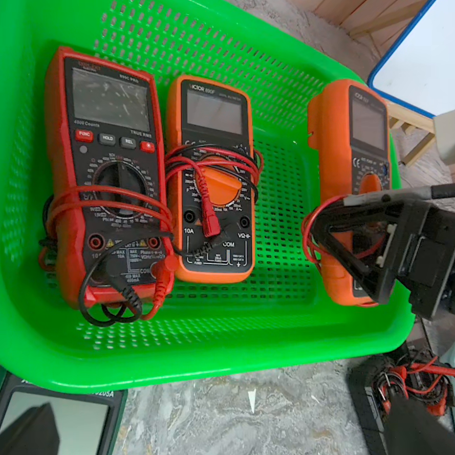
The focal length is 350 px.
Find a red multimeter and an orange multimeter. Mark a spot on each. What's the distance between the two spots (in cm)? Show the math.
Red multimeter: pixel (102, 109), depth ≈ 24.8 cm
Orange multimeter: pixel (207, 129), depth ≈ 30.7 cm
Offset in the image plane ≈ 7.1 cm
Depth offset = 30.7 − 24.8 = 5.9 cm
Total distance = √(offset in the image plane² + depth offset²) = √(7.1² + 5.9²) = 9.2 cm
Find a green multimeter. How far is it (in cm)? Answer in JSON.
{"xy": [88, 415], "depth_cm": 23.2}
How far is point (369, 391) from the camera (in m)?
0.378
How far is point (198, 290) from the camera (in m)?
0.317
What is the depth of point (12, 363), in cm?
16.0
